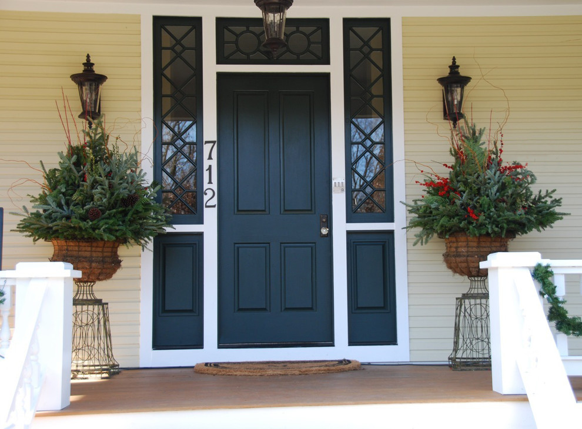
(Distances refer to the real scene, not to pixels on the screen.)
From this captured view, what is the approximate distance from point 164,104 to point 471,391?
9.29ft

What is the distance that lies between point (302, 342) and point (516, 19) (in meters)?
2.83

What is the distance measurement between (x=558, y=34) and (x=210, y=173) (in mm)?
2742

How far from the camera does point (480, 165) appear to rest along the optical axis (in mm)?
4145

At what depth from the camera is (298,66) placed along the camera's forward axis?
4.71 metres

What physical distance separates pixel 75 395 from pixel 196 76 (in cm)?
234

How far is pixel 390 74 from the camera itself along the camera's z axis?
474 cm

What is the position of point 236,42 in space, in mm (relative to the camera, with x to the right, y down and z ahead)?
(-392, -1240, 4723)

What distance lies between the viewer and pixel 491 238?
13.7 feet

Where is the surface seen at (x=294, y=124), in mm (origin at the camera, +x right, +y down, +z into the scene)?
(28, -650, 4715)

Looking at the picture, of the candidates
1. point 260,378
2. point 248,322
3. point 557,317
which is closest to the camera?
point 557,317

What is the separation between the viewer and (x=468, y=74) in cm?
480

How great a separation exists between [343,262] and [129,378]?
1618 mm

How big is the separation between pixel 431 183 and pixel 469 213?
33cm

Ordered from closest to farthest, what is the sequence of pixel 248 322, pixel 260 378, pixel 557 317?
pixel 557 317, pixel 260 378, pixel 248 322

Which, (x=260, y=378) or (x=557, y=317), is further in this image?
(x=260, y=378)

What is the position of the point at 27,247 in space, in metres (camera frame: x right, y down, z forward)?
(-1.82, 0.23, 4.52)

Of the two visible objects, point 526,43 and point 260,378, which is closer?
point 260,378

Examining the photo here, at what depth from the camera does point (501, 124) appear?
4750 millimetres

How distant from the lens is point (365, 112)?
4.75 metres

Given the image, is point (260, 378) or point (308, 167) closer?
point (260, 378)

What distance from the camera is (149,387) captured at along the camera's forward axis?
369cm

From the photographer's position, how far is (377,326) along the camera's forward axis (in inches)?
182
